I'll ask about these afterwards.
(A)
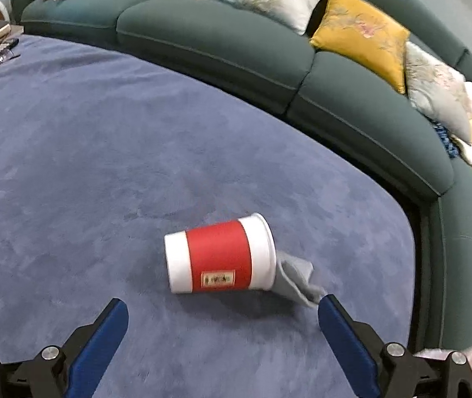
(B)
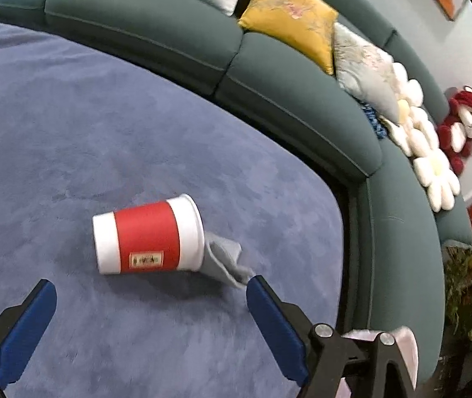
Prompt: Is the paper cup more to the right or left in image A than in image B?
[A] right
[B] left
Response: [A] right

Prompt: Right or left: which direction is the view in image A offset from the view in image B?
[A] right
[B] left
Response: [B] left

